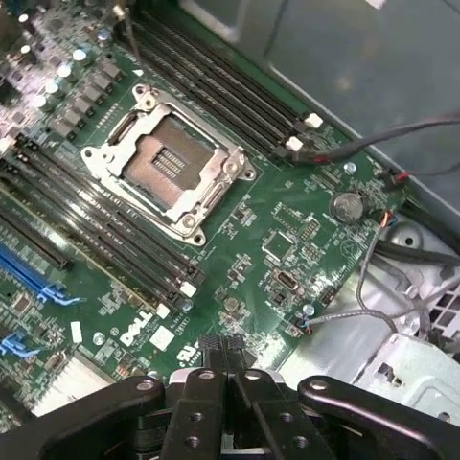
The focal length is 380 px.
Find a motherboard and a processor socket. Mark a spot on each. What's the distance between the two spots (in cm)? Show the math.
Motherboard: at (105, 210), depth ≈ 25.3 cm
Processor socket: at (165, 162), depth ≈ 25.5 cm
Gap in the image plane ≈ 5.1 cm
Depth gap = 25.5 − 25.3 = 0.2 cm
Total distance = √(gap in the image plane² + depth gap²) = √(5.1² + 0.2²) = 5.1 cm
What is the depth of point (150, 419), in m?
0.10
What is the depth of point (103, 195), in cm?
25.1
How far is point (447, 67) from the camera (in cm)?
16.5
